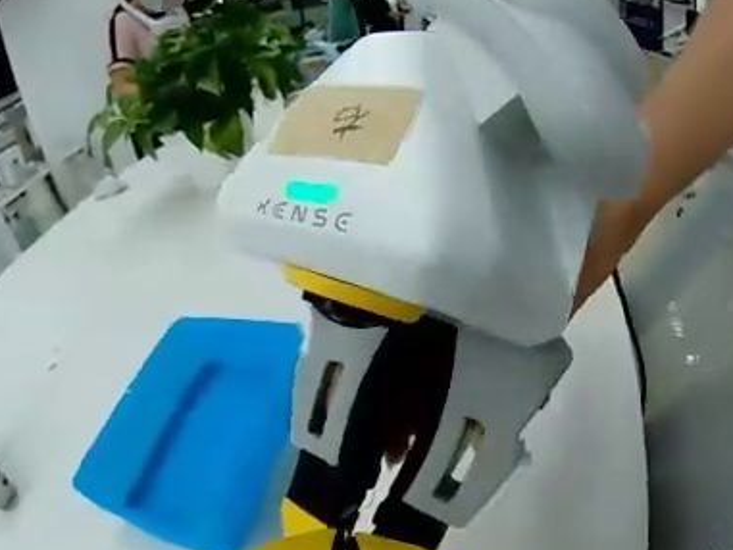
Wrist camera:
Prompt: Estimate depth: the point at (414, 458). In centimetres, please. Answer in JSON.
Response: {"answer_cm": 11.3}

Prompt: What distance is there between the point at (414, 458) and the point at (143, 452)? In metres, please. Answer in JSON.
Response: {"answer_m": 0.241}

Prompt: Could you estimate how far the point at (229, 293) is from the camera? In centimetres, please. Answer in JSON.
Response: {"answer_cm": 42.1}

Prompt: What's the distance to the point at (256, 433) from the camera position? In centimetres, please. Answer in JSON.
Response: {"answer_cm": 22.8}

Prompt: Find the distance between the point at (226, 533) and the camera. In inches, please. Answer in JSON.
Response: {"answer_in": 7.4}

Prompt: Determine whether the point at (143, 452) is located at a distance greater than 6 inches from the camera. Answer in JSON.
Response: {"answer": true}

